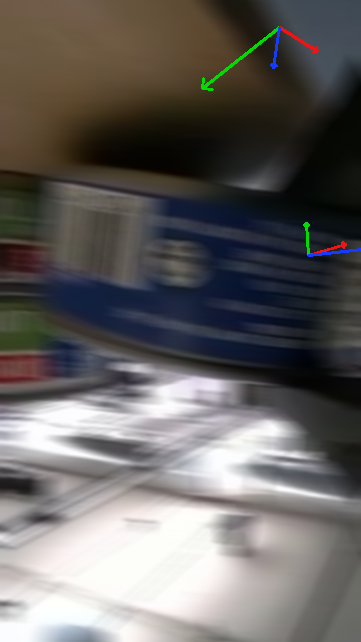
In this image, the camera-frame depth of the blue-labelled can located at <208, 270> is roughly 0.09 metres.
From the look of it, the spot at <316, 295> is 0.10 metres from the camera.
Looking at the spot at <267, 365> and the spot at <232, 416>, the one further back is the spot at <232, 416>.
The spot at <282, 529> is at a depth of 3.95 metres.
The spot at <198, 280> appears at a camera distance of 0.09 metres.
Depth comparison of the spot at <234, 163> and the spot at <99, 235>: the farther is the spot at <234, 163>.
